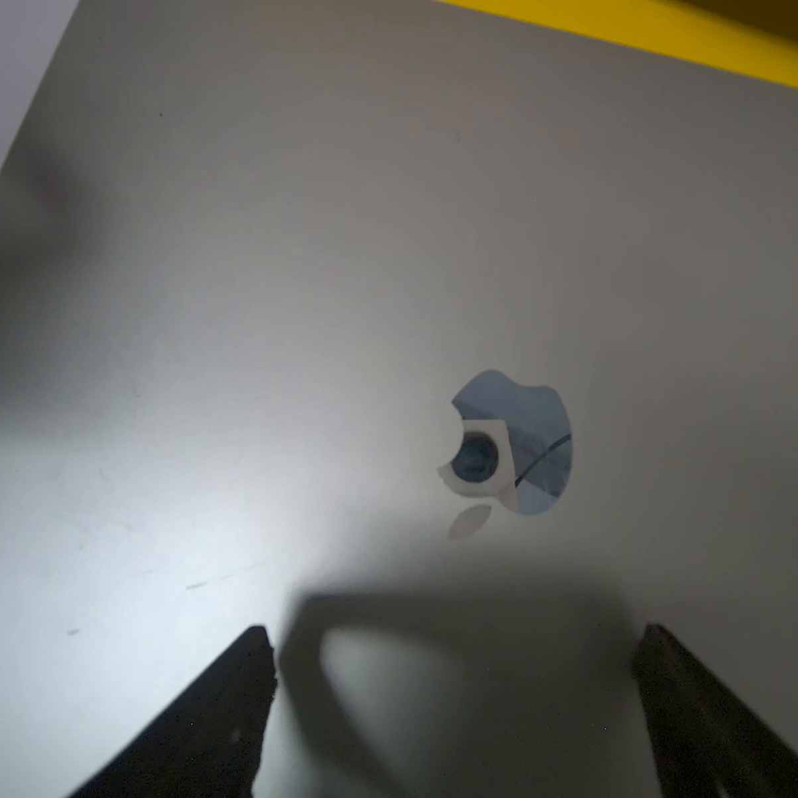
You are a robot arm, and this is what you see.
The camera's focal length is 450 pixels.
(1) For the next grasp on the apple logo at (519, 443), shift left or shift right?
(a) right
(b) left
Solution: a
(2) By how much should the gripper move forward to bring its tips level with the apple logo at (519, 443)?
(a) 8 millimeters
(b) 15 millimeters
(c) 47 millimeters
(d) 26 millimeters
Solution: d
(3) For the apple logo at (519, 443), give the up-or-down offset from the gripper's boresight in the wrist image.
(a) 32 millimeters up
(b) 32 millimeters down
Solution: a
